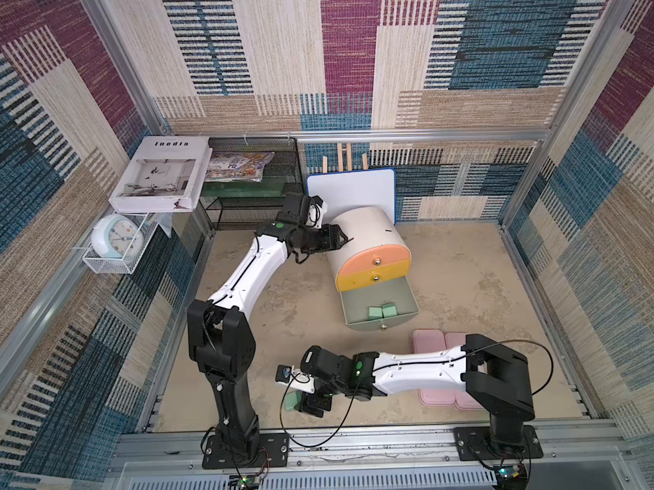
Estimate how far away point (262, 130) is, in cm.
95.1
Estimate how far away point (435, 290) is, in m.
1.036
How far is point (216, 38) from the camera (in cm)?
75.9
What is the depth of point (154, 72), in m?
0.820
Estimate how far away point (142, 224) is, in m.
0.707
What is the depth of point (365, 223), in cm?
92.4
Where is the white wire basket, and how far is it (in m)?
(119, 241), 0.666 m
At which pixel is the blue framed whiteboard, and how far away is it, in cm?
(375, 188), 106.9 cm
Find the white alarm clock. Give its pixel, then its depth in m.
(113, 235), 0.658 m
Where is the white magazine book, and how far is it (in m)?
(164, 174), 0.764 m
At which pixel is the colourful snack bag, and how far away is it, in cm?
(241, 166), 85.3 cm
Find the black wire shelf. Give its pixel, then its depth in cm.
(249, 182), 83.1 cm
